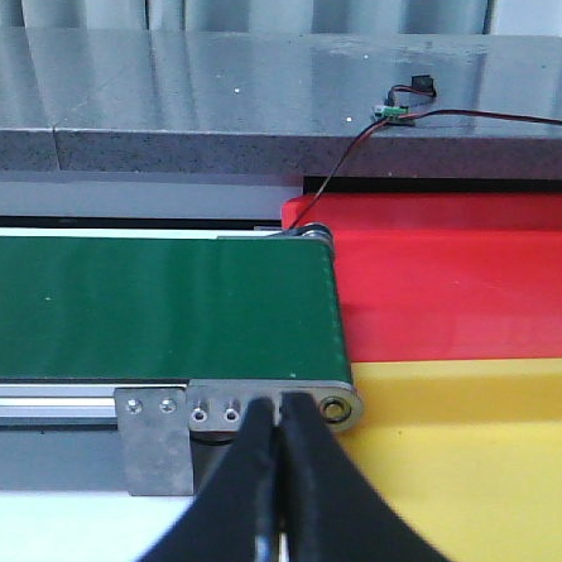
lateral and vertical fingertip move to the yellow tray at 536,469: right: 13 centimeters and down: 14 centimeters
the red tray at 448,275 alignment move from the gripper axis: right: 14 centimeters and down: 11 centimeters
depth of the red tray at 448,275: 52 centimeters
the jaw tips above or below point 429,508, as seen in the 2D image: above
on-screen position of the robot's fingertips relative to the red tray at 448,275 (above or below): below
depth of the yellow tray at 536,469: 33 centimeters
